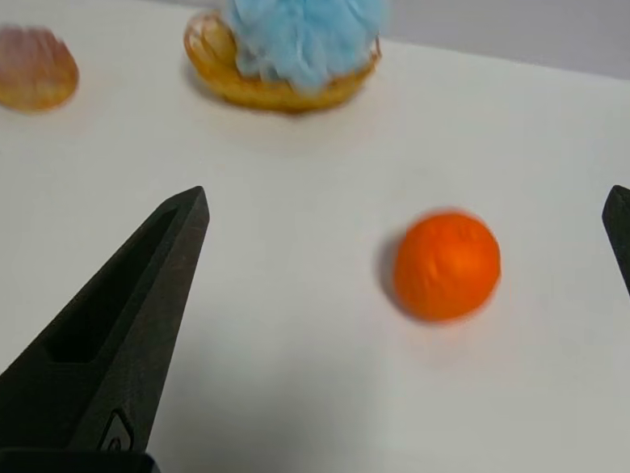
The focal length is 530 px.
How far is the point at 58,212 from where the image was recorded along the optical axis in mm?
431

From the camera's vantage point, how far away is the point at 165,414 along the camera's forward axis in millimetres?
340

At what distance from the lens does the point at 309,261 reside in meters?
0.408

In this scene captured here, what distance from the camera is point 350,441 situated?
0.330 meters

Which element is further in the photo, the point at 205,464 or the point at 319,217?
the point at 319,217

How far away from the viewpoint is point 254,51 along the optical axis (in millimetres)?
433

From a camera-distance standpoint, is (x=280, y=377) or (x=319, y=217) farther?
(x=319, y=217)

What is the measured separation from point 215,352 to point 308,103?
0.798 feet

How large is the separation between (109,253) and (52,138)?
140 mm

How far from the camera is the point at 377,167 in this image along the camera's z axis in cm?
46.8

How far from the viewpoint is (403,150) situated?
48.2 cm

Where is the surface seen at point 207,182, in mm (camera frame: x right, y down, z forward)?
(-90, -46, 453)

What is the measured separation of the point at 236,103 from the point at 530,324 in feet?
1.081

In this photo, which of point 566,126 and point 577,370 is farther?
point 566,126

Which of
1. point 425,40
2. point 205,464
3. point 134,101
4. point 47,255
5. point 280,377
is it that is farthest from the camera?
point 425,40

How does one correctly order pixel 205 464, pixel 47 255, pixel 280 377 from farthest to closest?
pixel 47 255 > pixel 280 377 > pixel 205 464

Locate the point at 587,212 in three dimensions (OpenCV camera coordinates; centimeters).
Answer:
(24.3, -2.2, 44.7)

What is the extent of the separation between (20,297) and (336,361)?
0.745ft

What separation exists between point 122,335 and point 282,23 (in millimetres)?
382

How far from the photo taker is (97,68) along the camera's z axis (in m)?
0.533

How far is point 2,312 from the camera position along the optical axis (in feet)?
1.244

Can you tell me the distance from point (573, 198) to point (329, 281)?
0.788ft

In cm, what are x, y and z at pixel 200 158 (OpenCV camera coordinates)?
(-9.9, -6.9, 46.9)
